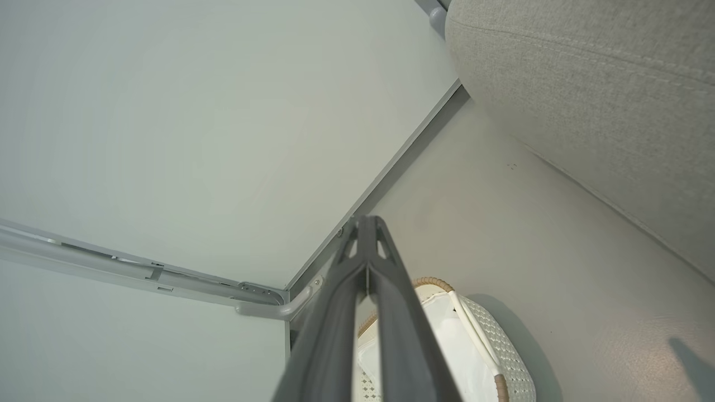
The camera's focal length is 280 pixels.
- Need depth of the spot at (112, 377) from the camera. (in metres)
= 0.539
- Depth reading at the spot at (69, 204)? (in metres)
= 0.641
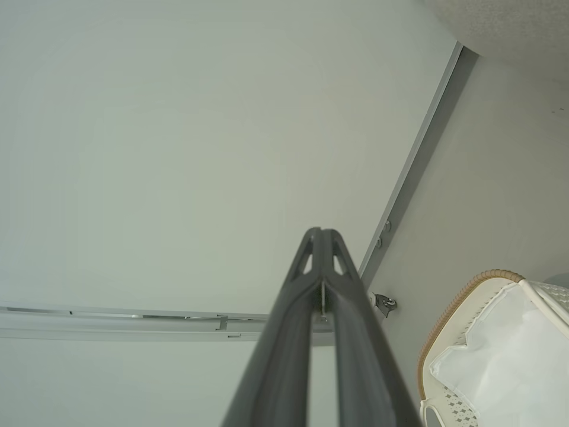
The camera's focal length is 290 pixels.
- Need depth of the spot at (94, 372) from the camera. (in metres)
= 0.726
- Depth reading at the spot at (156, 353)? (in metres)
= 0.789
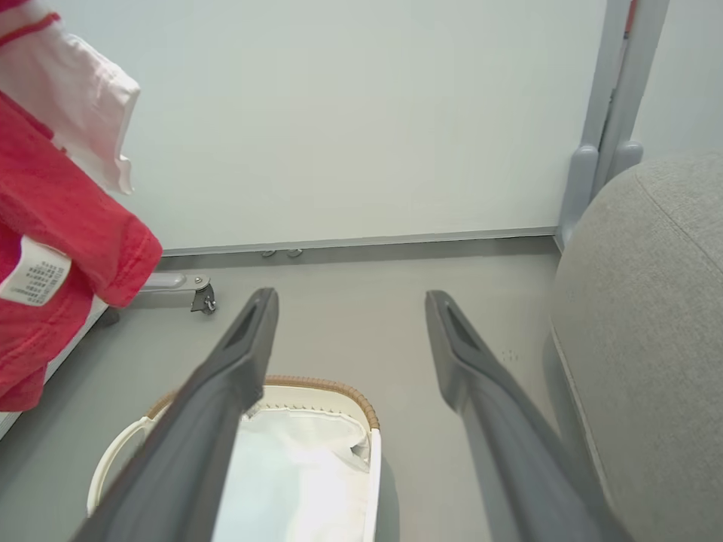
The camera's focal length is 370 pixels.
- Need depth of the spot at (425, 449) from the camera. (in metres)
= 0.515
- Depth reading at the spot at (353, 118)? (in metres)
= 0.633
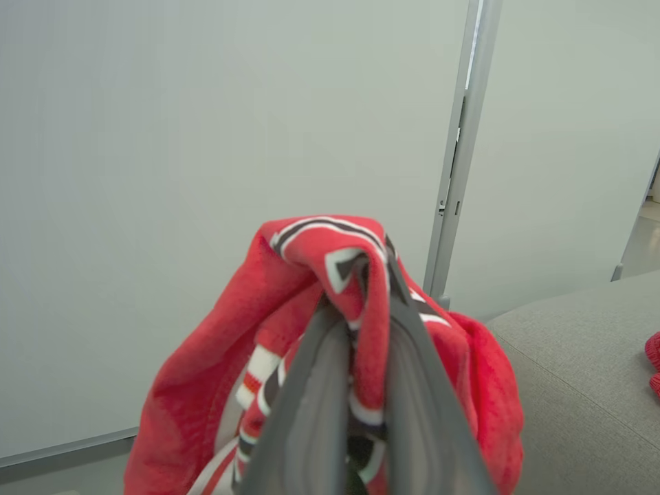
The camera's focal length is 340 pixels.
- Need depth of the spot at (532, 152) from the camera. (in metres)
= 0.834
- Depth reading at the spot at (654, 152)? (in metres)
= 1.082
